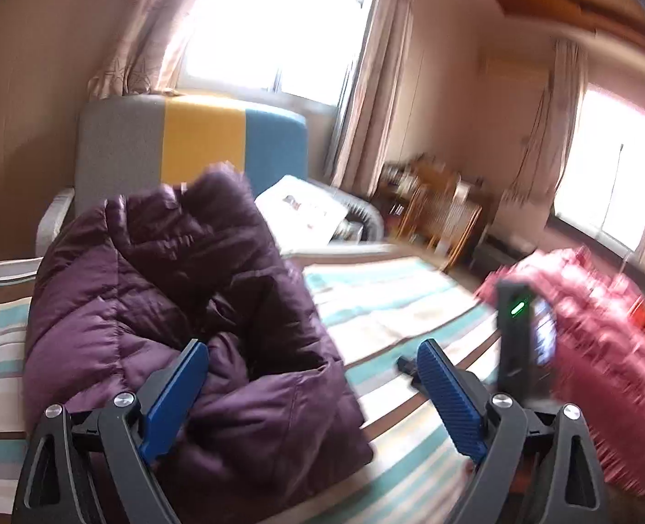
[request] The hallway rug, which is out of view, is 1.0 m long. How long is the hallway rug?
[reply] 1.0 m
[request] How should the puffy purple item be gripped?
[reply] Gently pinch a fabric fold
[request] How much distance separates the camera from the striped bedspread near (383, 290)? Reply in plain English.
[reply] The z-distance from the camera to the striped bedspread near (383, 290) is 53 cm.
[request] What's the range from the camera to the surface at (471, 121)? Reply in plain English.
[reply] The surface at (471, 121) has a depth from the camera of 252 cm.
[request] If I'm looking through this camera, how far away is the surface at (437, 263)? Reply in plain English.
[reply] The depth of the surface at (437, 263) is 141 cm.
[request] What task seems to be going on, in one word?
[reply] Folding
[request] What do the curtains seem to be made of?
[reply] Shiny woven fabric
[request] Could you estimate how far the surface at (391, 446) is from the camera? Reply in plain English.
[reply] The surface at (391, 446) appears at a camera distance of 23 cm.
